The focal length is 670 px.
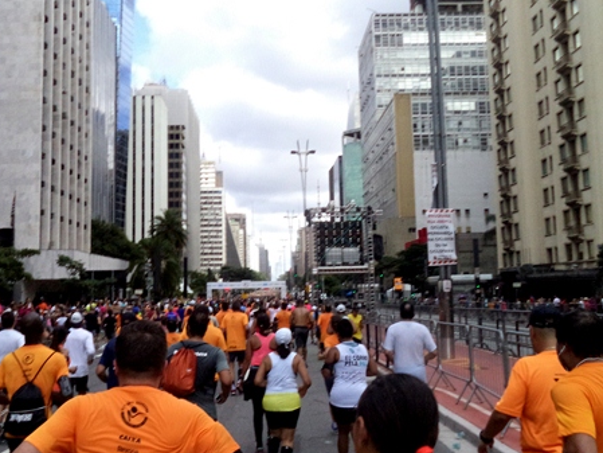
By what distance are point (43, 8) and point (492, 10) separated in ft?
134

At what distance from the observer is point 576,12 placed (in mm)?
49417

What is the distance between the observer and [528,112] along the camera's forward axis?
2296 inches

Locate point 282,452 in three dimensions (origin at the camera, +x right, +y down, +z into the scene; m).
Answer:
(-0.21, 2.46, 7.40)

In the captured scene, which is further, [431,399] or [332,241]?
[332,241]

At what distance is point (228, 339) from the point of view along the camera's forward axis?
13722 mm

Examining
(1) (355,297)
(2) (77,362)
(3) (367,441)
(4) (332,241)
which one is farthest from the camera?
(4) (332,241)

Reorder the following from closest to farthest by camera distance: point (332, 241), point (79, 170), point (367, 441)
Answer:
1. point (367, 441)
2. point (332, 241)
3. point (79, 170)

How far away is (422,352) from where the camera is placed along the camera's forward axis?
874cm

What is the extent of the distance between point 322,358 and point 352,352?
2.21 feet

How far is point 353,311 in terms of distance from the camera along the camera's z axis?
48.4ft

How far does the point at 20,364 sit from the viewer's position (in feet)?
18.6

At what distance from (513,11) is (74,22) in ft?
139

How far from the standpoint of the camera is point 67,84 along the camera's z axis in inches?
2519

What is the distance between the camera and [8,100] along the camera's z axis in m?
55.0

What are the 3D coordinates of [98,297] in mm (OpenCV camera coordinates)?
(-18025, 6334, 58999)

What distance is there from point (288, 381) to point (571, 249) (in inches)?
1853

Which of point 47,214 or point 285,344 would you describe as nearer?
point 285,344

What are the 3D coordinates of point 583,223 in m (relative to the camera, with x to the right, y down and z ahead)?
(19.68, -0.21, 48.48)

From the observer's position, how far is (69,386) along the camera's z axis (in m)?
5.52

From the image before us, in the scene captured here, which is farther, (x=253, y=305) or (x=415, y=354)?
(x=253, y=305)

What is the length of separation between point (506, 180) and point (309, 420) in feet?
179

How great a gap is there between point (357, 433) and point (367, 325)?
19489mm
